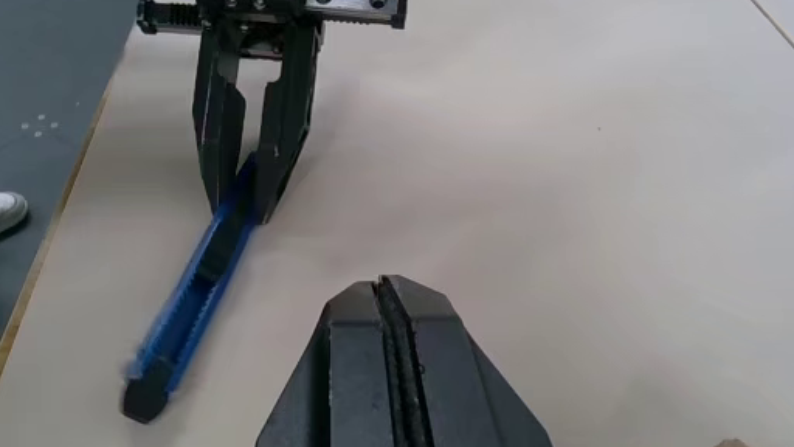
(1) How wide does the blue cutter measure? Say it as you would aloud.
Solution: Fourteen millimetres
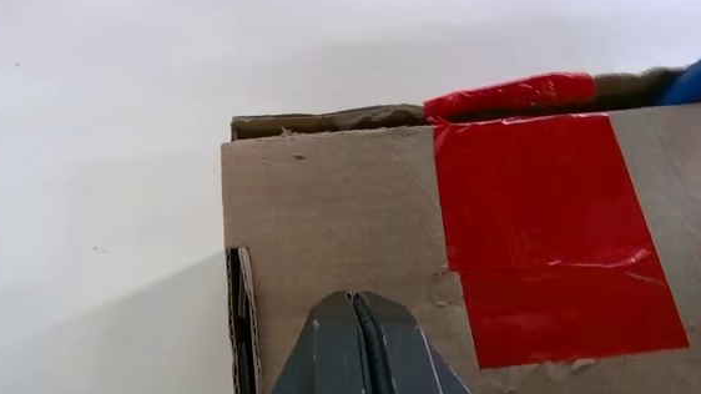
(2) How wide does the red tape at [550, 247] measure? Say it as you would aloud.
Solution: Forty-six millimetres
